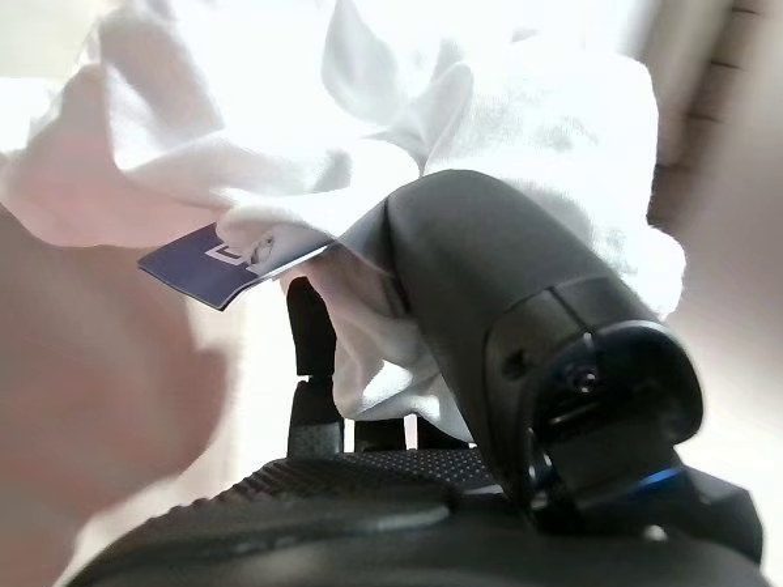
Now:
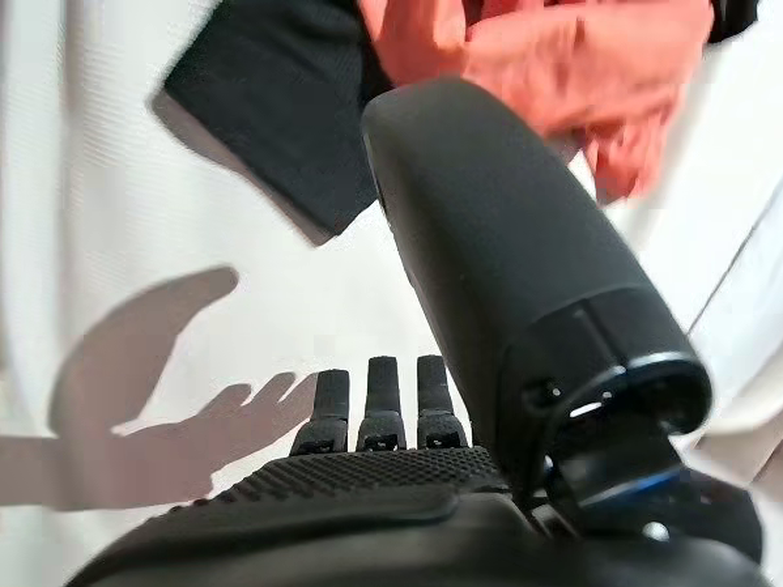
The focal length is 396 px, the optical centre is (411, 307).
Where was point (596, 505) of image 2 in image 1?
on the gripper
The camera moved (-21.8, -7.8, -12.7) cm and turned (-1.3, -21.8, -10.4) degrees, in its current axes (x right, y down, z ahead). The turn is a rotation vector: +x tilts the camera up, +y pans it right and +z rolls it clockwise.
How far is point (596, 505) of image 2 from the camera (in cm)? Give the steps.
Match in image 1: it moves with the camera, so can't triangulate
Depth by eye ~ 4.7 cm
